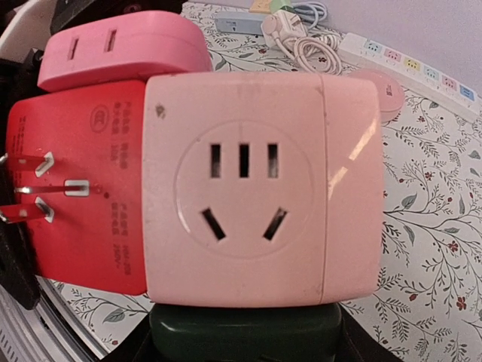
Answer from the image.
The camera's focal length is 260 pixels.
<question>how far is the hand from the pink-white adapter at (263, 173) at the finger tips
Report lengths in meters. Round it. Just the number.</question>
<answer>0.07</answer>
